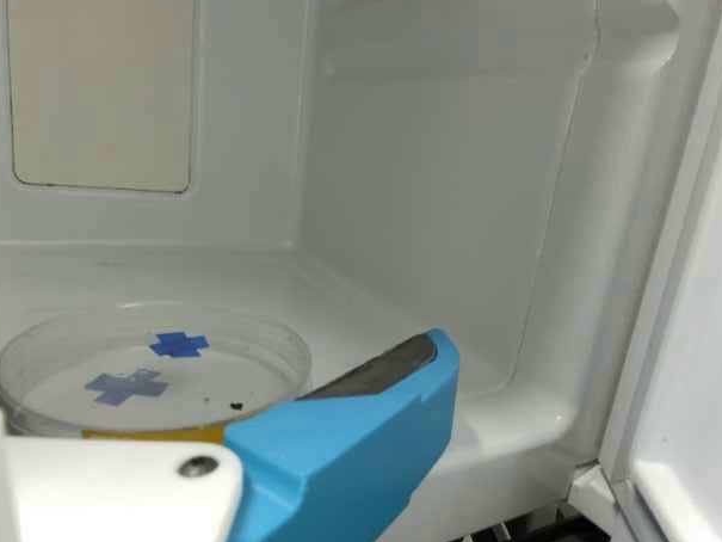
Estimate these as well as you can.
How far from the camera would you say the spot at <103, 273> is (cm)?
around 31.4 cm
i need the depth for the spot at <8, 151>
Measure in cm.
around 32.4 cm
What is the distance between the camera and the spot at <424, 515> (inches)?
around 6.7 in
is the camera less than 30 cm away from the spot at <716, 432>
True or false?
true
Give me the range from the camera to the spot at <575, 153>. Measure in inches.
around 7.5 in
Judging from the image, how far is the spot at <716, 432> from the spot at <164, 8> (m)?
around 0.369 m
